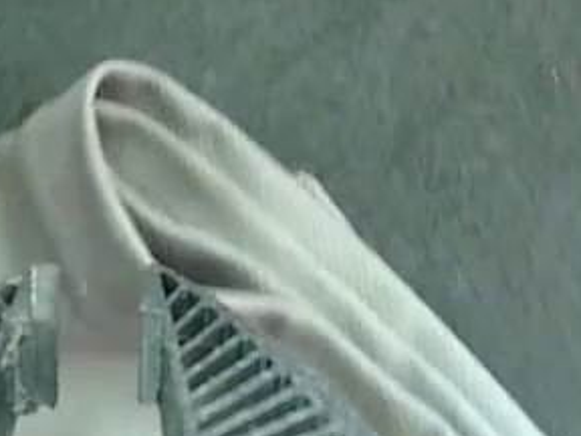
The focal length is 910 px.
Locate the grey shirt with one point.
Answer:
(202,186)

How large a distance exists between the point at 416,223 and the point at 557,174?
3.3 centimetres

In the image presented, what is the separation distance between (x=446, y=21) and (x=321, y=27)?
0.029m

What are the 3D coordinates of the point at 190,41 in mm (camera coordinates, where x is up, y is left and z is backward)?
(41, 23, -209)

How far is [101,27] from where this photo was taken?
208mm

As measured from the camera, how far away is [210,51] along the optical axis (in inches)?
8.23

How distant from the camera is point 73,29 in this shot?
20.7 cm

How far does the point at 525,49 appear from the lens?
0.219 metres

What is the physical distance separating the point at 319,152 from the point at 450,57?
0.039 meters

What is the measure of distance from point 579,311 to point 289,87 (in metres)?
0.077

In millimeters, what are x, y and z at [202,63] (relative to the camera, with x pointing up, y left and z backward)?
(36, 20, -208)

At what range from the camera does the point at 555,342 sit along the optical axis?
0.202m

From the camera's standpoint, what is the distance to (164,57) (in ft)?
0.679

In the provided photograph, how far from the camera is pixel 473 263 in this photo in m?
0.202

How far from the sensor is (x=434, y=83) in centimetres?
21.4
